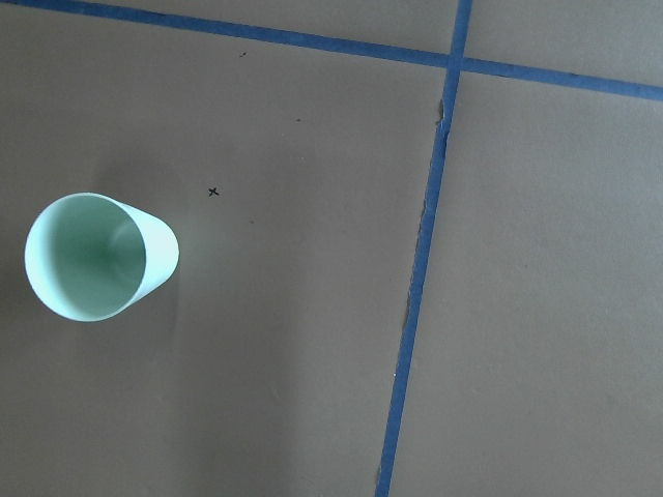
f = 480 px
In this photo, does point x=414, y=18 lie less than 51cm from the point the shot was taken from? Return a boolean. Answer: true
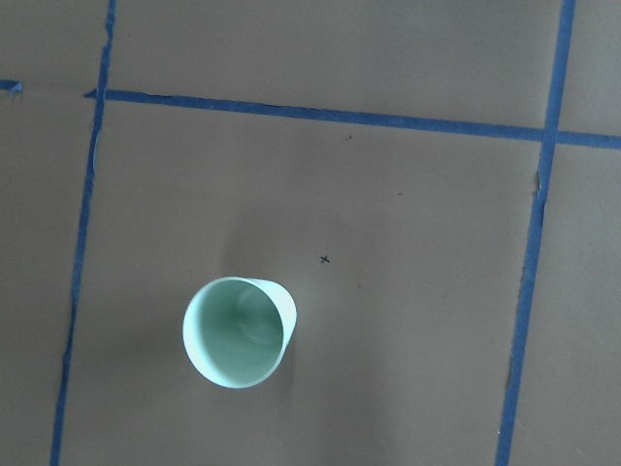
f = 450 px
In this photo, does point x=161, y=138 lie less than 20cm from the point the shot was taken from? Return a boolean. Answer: false
